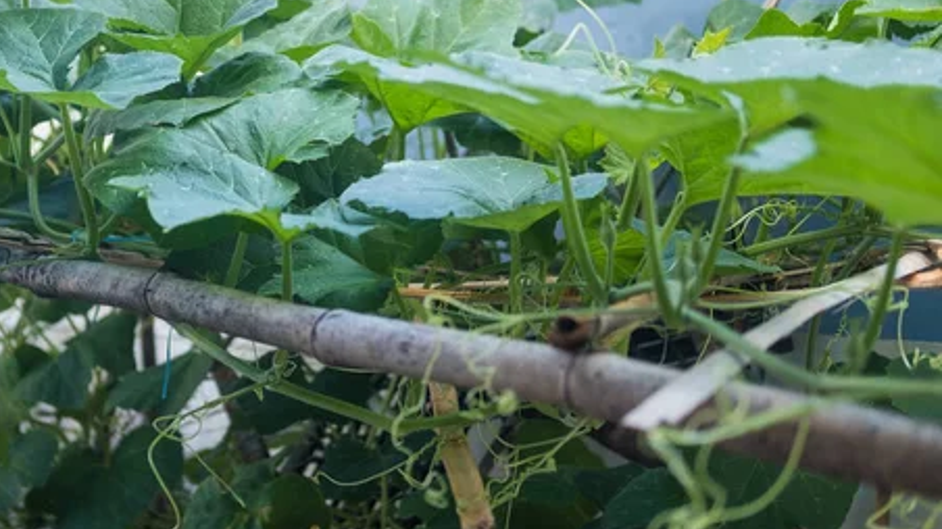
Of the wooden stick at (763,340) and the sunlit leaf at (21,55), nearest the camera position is the wooden stick.
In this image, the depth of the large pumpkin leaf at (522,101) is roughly 109 cm.
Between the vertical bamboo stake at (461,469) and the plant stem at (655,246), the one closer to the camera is the plant stem.
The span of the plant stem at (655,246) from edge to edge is 1 cm.
